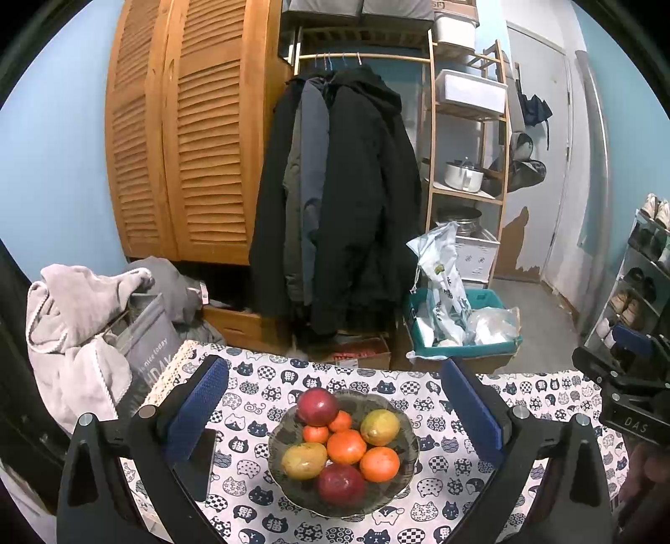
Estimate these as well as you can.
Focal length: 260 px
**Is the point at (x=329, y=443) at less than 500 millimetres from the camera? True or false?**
true

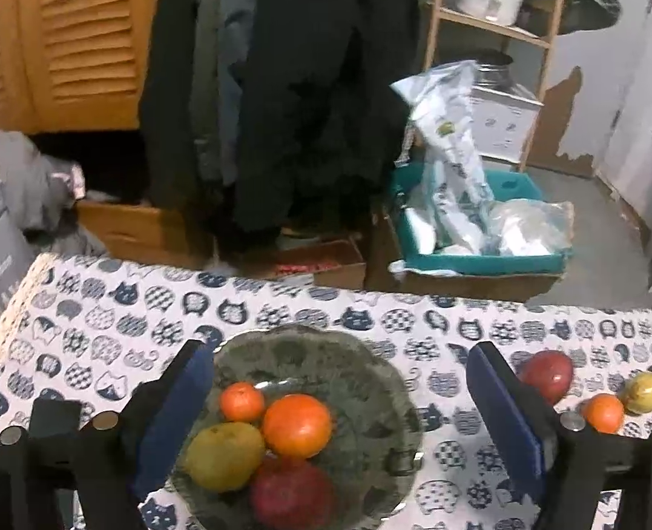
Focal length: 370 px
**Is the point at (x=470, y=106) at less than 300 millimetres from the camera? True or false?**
false

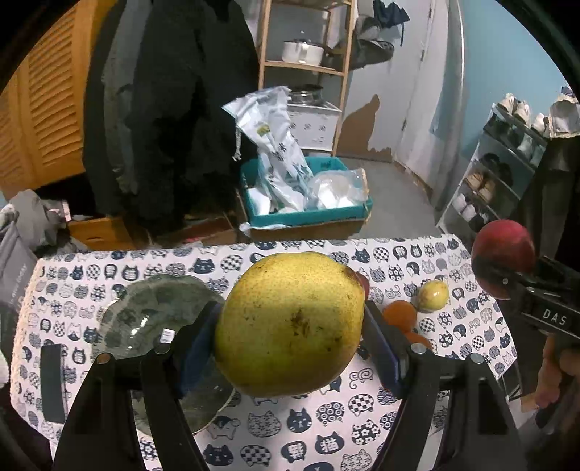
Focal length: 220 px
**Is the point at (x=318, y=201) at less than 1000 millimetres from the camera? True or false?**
true

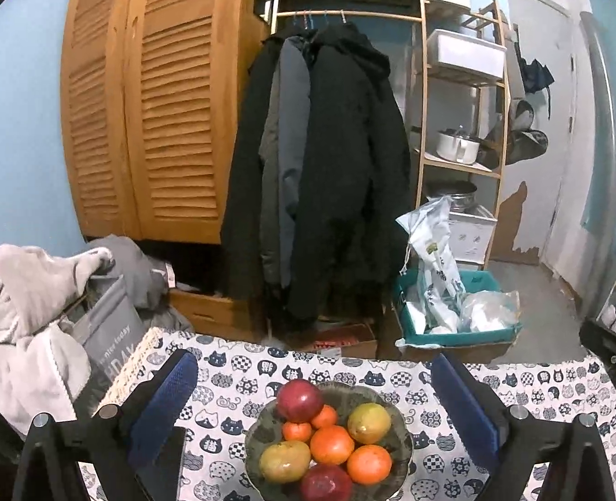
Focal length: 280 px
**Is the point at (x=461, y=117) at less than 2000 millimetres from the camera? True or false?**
true

